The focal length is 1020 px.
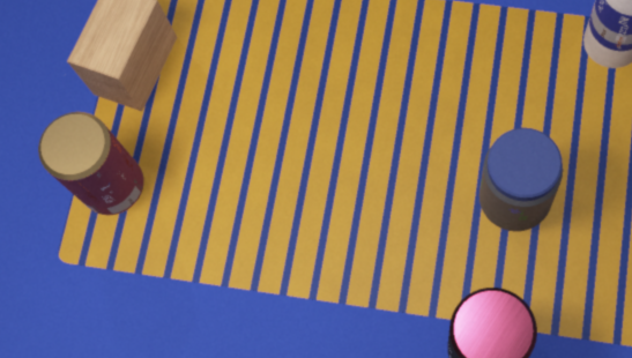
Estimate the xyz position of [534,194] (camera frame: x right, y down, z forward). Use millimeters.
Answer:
(191, 14, 881)

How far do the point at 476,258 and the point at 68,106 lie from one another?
451 mm

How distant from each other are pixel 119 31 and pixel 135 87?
0.196 ft

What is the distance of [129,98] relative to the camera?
40.83 inches

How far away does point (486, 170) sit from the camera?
0.91 metres

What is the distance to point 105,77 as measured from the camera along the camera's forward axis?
1001 millimetres

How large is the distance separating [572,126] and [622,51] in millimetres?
88

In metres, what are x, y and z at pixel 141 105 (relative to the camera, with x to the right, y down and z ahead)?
(-0.179, -0.075, 1.060)

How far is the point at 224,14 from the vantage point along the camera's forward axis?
109.3 cm

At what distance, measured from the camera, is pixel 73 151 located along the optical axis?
36.52 inches

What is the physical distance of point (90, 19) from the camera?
1.01m

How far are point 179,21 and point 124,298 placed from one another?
302 mm

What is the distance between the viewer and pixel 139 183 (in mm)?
1022

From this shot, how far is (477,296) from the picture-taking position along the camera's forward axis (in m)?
0.86
